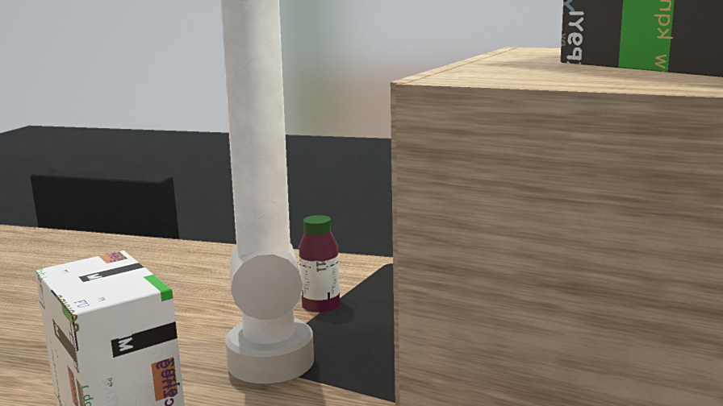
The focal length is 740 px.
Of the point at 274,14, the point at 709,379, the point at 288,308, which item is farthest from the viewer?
the point at 288,308

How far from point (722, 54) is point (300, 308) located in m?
0.533

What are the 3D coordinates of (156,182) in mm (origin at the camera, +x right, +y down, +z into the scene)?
(-559, -56, 2028)

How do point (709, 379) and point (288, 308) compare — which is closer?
point (709, 379)

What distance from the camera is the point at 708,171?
38.9 cm

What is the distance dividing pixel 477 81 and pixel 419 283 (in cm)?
13.6

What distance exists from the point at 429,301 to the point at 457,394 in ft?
0.219

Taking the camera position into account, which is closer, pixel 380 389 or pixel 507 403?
pixel 507 403

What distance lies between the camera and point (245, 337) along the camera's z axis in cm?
69.6

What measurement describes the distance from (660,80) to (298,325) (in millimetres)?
414

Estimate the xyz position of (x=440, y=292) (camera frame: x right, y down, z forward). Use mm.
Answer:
(51, 58, 482)

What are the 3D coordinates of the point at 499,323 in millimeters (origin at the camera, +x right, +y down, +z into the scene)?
(87, 76, 469)

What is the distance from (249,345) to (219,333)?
11.5cm

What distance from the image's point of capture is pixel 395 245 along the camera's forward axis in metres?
0.493

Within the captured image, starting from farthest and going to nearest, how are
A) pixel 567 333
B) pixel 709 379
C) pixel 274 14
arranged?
pixel 274 14 → pixel 567 333 → pixel 709 379

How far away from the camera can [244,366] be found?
678mm

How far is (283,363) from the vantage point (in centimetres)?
67.6

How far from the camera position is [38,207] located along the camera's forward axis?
2.170 meters

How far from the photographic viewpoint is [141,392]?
0.505 m

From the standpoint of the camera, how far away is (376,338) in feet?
2.512

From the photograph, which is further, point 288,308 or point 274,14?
point 288,308

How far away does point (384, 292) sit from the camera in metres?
0.877

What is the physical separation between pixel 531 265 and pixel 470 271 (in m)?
0.040
